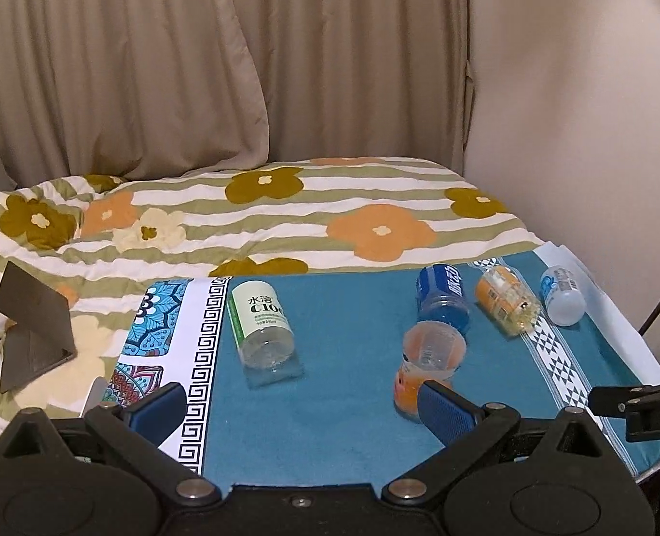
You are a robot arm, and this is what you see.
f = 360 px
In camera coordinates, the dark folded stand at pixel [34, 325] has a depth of fifty-four centimetres.
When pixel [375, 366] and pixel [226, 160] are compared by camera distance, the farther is pixel [226, 160].
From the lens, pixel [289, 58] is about one hundred twenty-eight centimetres away.
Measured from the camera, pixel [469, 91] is one hundred thirty-four centimetres away.
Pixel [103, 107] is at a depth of one hundred twenty centimetres.
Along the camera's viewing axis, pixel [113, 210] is one hundred eleven centimetres out.
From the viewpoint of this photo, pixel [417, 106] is one hundred forty-nine centimetres away.
